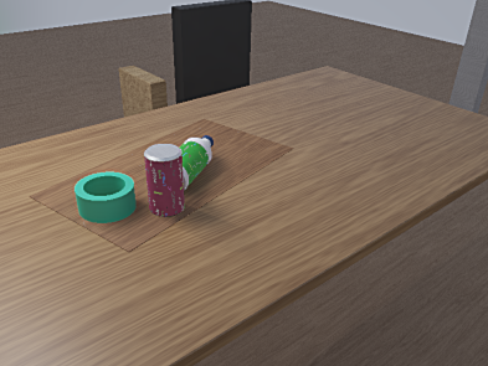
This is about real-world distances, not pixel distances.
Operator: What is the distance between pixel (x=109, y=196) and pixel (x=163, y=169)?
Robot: 0.111 metres.
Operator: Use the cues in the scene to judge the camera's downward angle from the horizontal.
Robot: 29°.
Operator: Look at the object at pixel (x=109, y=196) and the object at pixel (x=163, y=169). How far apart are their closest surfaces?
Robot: 0.026 metres.
